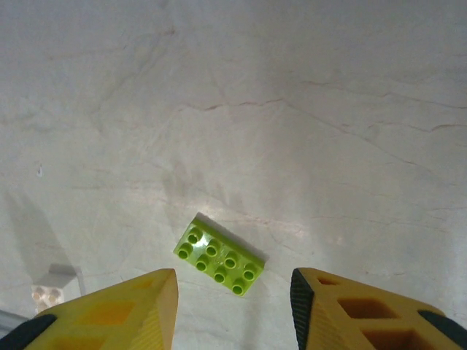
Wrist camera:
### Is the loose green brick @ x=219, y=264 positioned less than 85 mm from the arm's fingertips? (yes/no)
No.

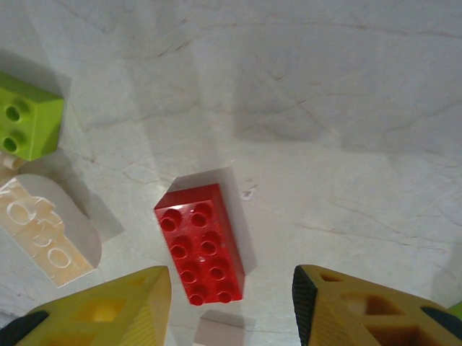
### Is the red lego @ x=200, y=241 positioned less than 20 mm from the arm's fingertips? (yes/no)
No.

